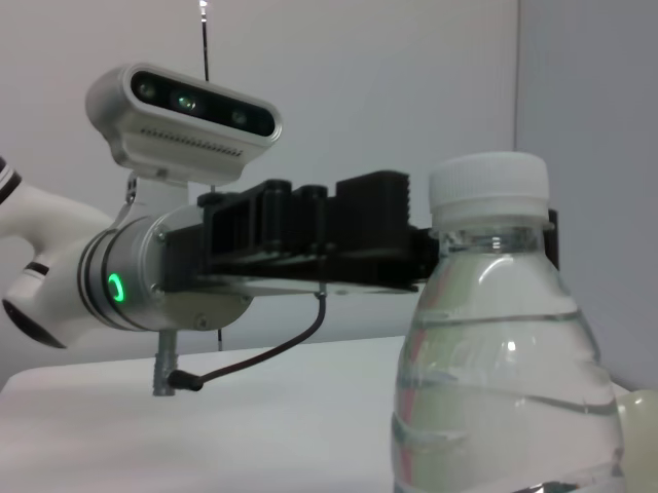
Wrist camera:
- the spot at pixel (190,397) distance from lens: 58.7 centimeters.
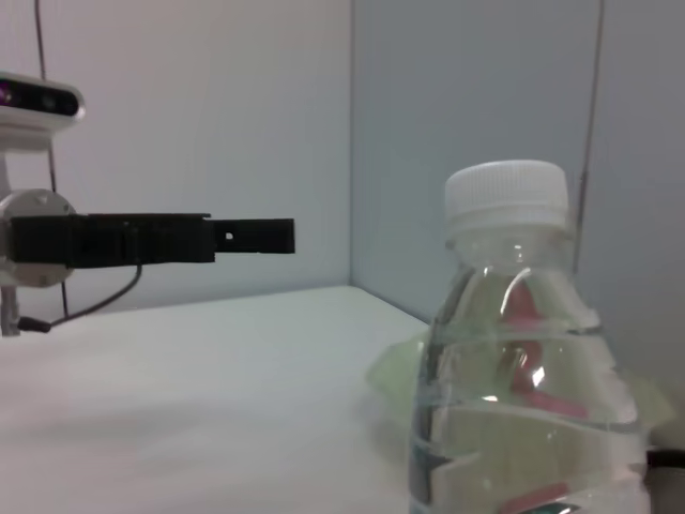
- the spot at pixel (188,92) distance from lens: 79.4 centimeters.
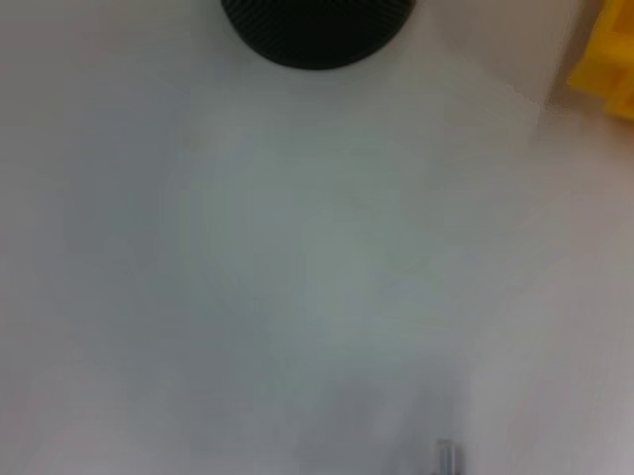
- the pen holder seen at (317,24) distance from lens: 21.6 centimeters.
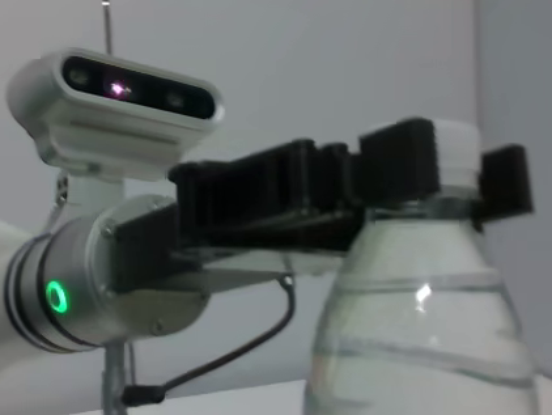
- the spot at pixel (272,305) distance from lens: 80.1 centimeters.
